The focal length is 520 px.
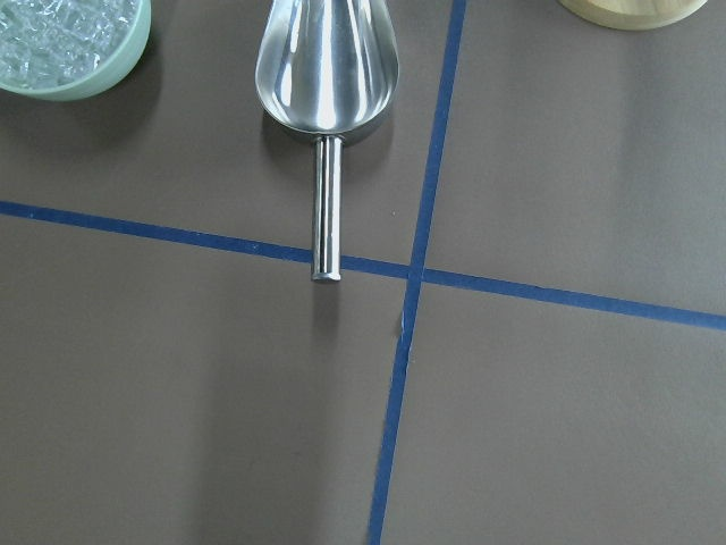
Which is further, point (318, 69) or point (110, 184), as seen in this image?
point (110, 184)

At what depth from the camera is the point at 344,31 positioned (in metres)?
0.366

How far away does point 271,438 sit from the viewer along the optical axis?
1.211ft

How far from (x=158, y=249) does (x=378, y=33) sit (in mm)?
219

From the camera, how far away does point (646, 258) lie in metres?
0.372

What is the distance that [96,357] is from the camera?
1.239 feet

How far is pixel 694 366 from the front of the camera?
365 mm

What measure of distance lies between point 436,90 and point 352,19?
0.077 m

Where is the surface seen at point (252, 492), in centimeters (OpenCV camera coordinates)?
(-7.8, 15.5, 36.6)

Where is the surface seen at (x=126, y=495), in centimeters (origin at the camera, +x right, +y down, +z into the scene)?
(-16.7, 15.8, 36.9)

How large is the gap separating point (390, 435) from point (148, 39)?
0.345 metres

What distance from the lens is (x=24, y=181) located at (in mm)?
391

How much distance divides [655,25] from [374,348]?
31.3cm

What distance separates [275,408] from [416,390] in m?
0.101

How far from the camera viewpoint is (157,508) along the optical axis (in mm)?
367

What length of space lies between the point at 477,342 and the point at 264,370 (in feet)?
0.498

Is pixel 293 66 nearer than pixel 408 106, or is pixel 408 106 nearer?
pixel 293 66

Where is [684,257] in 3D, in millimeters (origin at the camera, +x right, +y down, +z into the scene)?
(227, -10, 372)

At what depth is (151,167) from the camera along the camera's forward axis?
389 millimetres

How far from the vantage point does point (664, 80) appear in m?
0.383
